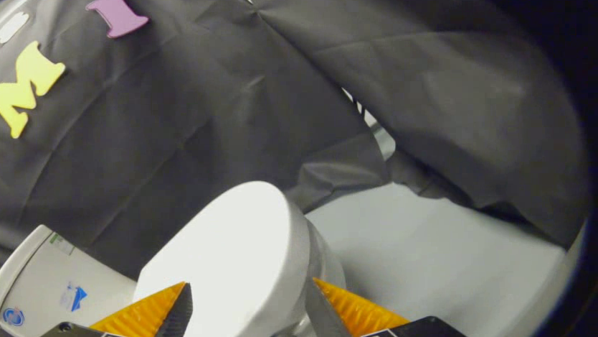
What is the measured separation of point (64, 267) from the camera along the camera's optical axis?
261 millimetres

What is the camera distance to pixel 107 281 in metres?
0.35

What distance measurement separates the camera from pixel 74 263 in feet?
0.99

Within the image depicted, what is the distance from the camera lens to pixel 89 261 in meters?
0.35

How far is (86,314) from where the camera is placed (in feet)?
0.71

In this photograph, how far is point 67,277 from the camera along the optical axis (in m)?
0.25

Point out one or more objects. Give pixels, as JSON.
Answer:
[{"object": "toilet lid", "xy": [229, 262]}, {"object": "pale floor", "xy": [430, 255]}]

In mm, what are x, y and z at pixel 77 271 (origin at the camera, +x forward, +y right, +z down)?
(293, -505, 265)

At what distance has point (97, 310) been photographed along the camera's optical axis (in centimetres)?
25.2

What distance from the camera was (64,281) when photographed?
0.23 m
